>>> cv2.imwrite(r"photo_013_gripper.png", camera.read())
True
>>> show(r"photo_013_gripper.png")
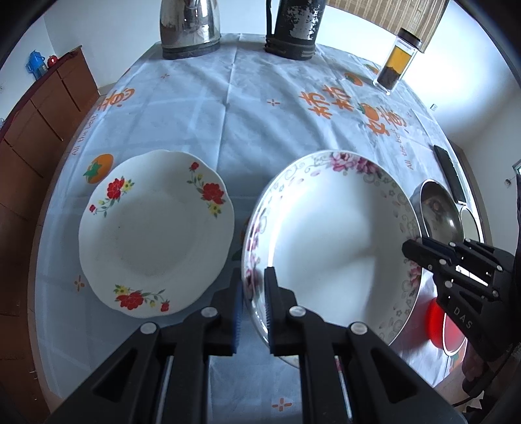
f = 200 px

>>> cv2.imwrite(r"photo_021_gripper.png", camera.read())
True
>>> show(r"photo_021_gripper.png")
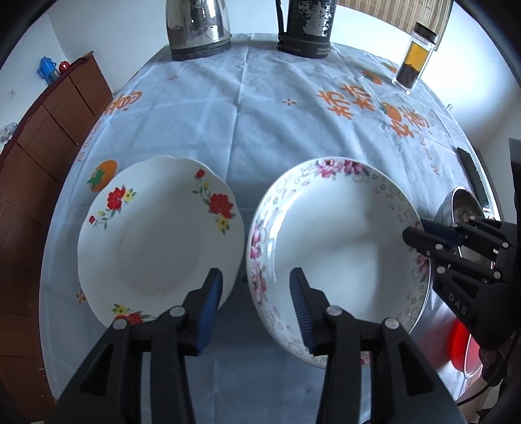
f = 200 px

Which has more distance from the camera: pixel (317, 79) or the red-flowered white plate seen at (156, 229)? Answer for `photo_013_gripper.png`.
Pixel (317, 79)

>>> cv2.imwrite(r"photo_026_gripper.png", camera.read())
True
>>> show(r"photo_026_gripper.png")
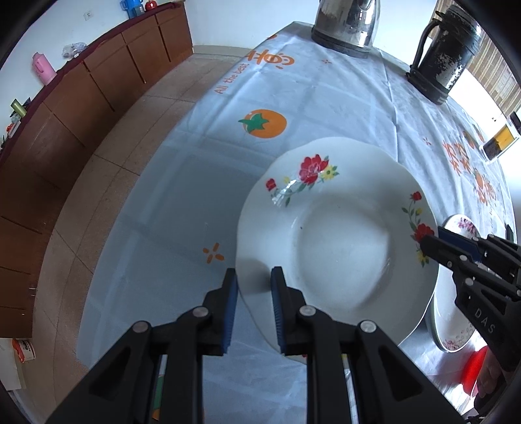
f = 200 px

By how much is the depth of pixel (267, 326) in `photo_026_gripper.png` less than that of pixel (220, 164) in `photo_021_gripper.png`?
105 mm

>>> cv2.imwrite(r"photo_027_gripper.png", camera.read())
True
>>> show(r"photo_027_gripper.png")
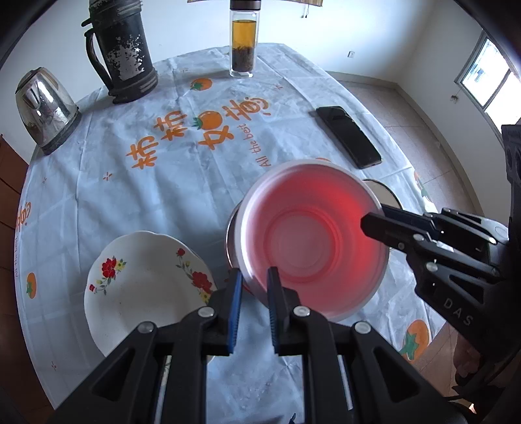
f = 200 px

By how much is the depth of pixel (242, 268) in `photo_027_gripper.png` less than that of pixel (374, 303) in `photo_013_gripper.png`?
27 mm

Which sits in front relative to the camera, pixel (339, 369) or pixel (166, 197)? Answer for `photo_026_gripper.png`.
Pixel (339, 369)

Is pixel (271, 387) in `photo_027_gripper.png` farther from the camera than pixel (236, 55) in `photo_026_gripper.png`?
No

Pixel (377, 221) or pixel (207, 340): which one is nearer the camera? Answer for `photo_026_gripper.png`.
Pixel (207, 340)

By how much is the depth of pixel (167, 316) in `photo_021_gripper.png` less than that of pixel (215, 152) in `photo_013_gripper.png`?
171 mm

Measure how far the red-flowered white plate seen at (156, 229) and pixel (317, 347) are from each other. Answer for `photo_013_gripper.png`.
195 mm

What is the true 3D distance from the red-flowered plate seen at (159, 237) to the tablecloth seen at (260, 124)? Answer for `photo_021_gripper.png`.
186 mm

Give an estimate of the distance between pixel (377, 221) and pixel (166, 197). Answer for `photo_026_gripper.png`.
208 mm

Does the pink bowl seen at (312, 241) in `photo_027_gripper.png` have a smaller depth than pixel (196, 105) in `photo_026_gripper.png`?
Yes

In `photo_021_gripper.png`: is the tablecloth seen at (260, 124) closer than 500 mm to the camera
Yes

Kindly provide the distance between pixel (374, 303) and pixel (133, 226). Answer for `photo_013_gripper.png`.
260 mm

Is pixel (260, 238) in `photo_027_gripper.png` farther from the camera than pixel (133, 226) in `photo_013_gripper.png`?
No

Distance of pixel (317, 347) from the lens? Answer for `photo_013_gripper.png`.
56 mm

